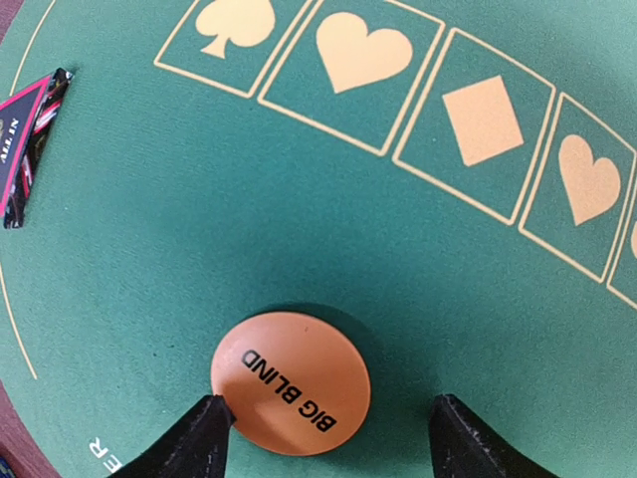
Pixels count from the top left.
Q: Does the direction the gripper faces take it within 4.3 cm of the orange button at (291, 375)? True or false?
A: True.
